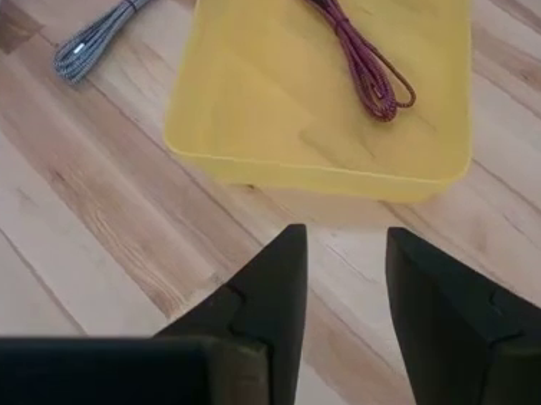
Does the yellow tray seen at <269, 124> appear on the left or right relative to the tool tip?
left
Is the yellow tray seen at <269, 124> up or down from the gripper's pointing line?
down
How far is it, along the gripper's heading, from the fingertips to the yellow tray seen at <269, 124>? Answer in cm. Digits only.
25.0
